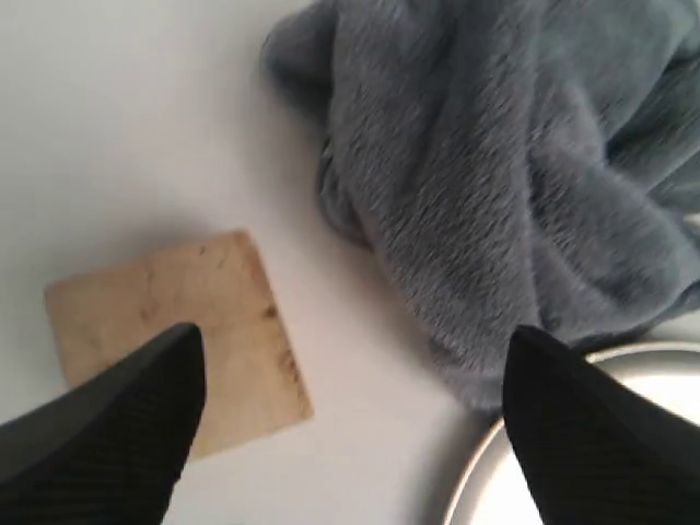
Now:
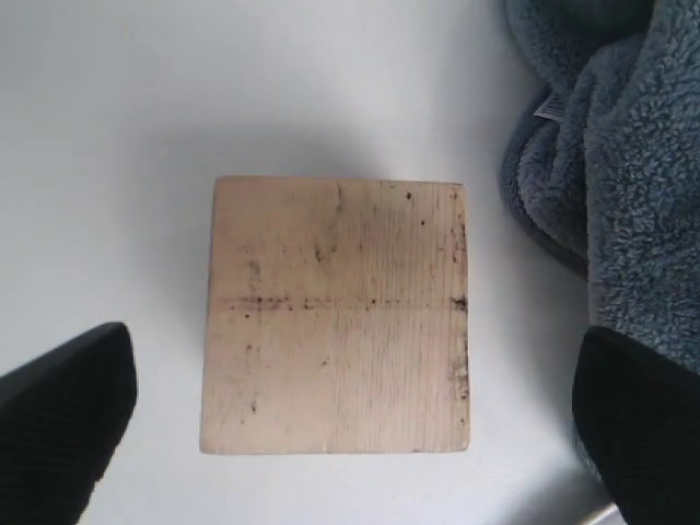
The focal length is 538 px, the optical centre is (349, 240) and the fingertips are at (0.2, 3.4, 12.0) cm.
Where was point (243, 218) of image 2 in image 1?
[74, 309]
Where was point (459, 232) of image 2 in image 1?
[252, 262]
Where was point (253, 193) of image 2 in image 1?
[76, 288]
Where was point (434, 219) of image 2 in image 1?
[227, 260]
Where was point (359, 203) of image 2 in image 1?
[164, 269]
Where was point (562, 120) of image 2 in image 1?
[331, 154]
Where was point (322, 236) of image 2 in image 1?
[142, 302]
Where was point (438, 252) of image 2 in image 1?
[238, 283]
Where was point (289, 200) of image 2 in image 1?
[107, 284]
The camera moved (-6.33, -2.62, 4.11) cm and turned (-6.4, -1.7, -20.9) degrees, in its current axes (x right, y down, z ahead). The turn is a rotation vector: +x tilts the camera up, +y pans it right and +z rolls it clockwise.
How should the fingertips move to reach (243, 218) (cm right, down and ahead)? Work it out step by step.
In image 1: (74, 309)
Lens distortion: small
With the camera's turn undone = (74, 309) rotated by (6.4, 1.7, 20.9) degrees = (97, 151)
Disparity in x = 97 - 243 = -146 px
Pixels from centre = 97 - 349 = -252 px
Depth = (focal length * move right - pixels from centre * move ahead) / disparity = (538 * (-6.33) - (-252) * 4.11) / (-146) = (-3405.54 - (-1035.72)) / (-146) = -2369.82 / (-146) = 16.2 cm
Right of the camera = (x - centre x) * depth / focal length = (243 - 349) * 16.2 / 538 = -3.2 cm
Down from the camera = (y - centre y) * depth / focal length = (218 - 240) * 16.2 / 538 = -0.7 cm
Offset = (right, down, depth) - fingertips = (-3.2, -0.7, 16.2) - (0.2, 3.4, 12.0) = (-3.4, -4.1, 4.2) cm
If I closed now, would that point be between the fingertips? no
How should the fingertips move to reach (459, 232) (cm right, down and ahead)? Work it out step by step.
In image 1: (252, 262)
Lens distortion: small
With the camera's turn undone = (252, 262) rotated by (6.4, 1.7, 20.9) degrees = (277, 170)
Disparity in x = 277 - 459 = -182 px
Pixels from centre = 277 - 349 = -72 px
Depth = (focal length * move right - pixels from centre * move ahead) / disparity = (538 * (-6.33) - (-72) * 4.11) / (-182) = (-3405.54 - (-295.92)) / (-182) = -3109.62 / (-182) = 17.1 cm
Right of the camera = (x - centre x) * depth / focal length = (459 - 349) * 17.1 / 538 = 3.5 cm
Down from the camera = (y - centre y) * depth / focal length = (232 - 240) * 17.1 / 538 = -0.3 cm
Offset = (right, down, depth) - fingertips = (3.5, -0.3, 17.1) - (0.2, 3.4, 12.0) = (3.3, -3.7, 5.1) cm
If I closed now, would that point be between the fingertips? no
